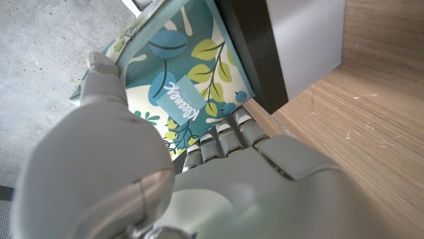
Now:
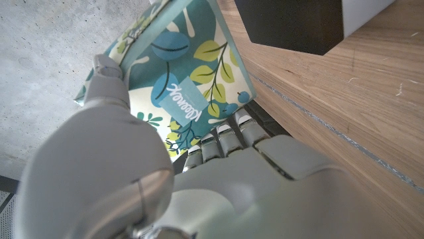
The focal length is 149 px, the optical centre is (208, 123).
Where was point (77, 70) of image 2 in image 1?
[45, 67]
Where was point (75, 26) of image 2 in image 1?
[38, 19]
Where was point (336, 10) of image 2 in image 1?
[279, 85]
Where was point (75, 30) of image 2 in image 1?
[38, 23]
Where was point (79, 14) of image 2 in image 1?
[41, 6]
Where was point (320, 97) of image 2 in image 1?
[290, 118]
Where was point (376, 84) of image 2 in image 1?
[331, 124]
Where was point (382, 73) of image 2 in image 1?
[334, 117]
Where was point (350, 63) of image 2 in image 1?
[311, 100]
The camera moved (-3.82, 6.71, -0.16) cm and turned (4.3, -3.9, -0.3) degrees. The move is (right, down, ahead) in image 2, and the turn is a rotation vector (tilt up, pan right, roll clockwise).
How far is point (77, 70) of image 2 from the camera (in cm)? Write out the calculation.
In image 1: (45, 67)
Lens distortion: small, but non-square pixels can throw off triangulation
Depth by eye ~ 79.2 cm
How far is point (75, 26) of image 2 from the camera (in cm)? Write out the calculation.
In image 1: (38, 19)
Lens distortion: small, but non-square pixels can throw off triangulation
Depth by eye ~ 70.7 cm
